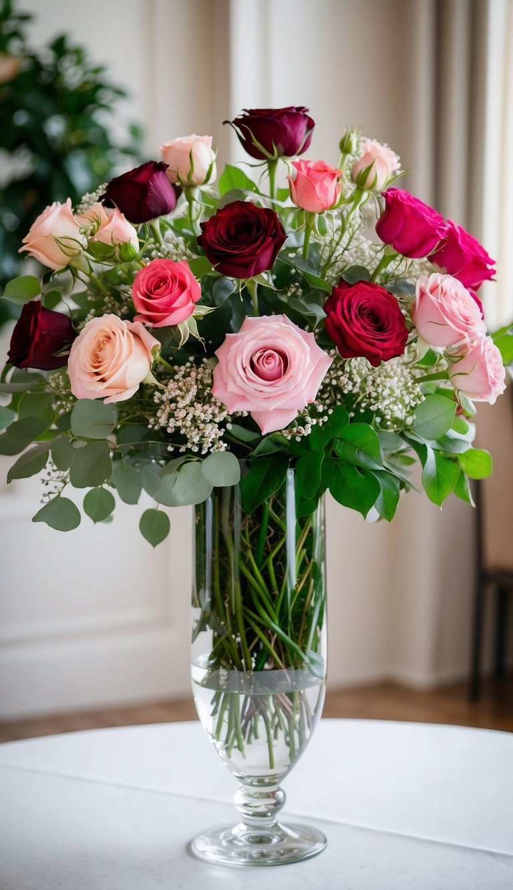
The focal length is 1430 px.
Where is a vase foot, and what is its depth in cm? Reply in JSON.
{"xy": [258, 844], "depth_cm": 114.7}
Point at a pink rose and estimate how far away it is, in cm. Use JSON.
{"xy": [269, 370], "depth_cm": 103.8}
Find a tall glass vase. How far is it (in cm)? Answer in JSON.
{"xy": [258, 662], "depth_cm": 112.6}
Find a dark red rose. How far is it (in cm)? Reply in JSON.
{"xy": [242, 240], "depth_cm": 105.8}
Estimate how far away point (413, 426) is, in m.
1.15
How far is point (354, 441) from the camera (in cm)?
109.2
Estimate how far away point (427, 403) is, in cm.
113.8
